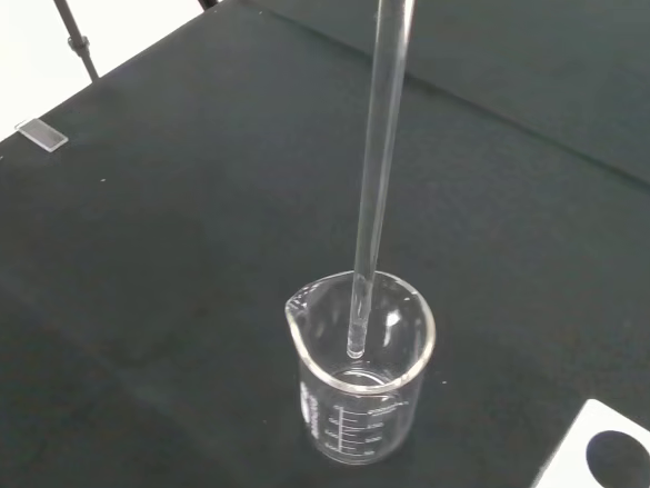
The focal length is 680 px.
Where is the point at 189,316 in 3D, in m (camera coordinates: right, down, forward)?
(-0.090, 0.048, 0.453)

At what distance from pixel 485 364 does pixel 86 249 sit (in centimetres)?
28.7

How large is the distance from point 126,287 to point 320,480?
0.189 metres

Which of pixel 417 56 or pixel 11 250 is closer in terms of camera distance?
pixel 11 250

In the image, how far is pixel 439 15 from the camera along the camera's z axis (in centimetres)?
67.1

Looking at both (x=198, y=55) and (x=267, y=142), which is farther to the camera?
(x=198, y=55)

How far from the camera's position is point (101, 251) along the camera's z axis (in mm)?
487

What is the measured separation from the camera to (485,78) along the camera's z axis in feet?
1.995

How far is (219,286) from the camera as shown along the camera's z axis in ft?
1.536

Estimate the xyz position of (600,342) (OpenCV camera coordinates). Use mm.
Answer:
(177, 64, 439)

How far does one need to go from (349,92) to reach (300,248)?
0.179 m

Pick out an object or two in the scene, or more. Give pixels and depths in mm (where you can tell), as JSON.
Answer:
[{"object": "white test tube rack", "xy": [629, 461], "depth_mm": 302}, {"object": "clear glass rod", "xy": [377, 170]}, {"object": "small clear beaker", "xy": [360, 381]}]

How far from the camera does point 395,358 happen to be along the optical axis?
37.7 cm

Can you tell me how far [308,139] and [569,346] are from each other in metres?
0.260

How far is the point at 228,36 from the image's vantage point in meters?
0.650

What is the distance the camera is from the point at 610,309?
45.4cm

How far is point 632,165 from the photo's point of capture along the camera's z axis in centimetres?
53.8
